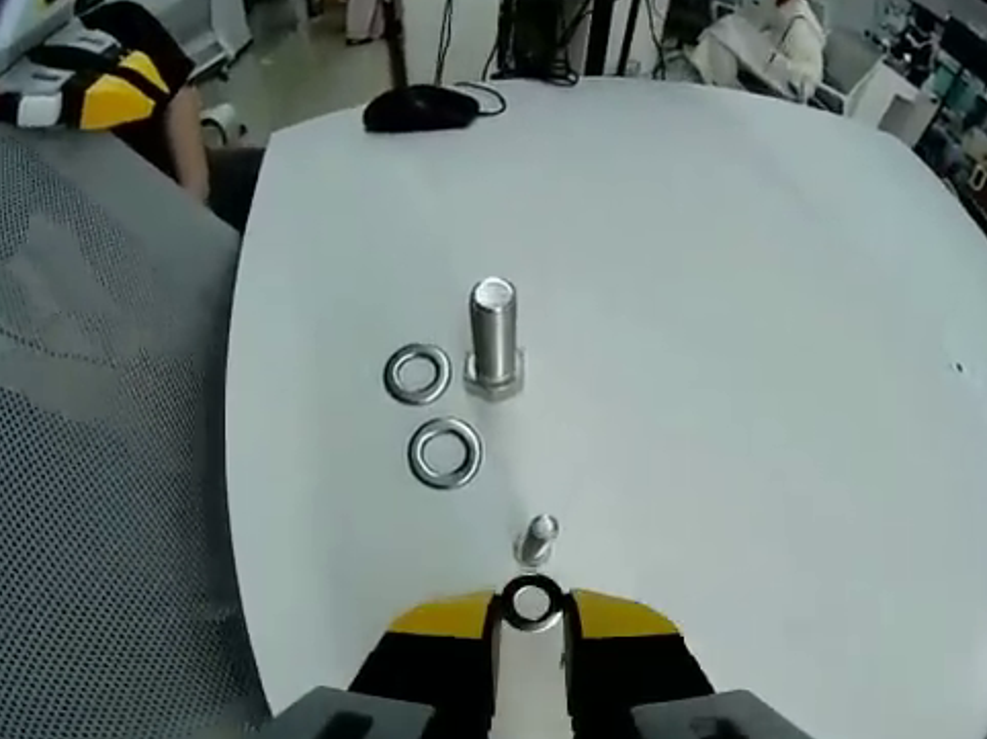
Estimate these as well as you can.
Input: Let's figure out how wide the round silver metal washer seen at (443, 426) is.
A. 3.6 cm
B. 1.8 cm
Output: A.
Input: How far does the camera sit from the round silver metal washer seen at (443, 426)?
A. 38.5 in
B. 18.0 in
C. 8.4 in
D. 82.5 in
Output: C.
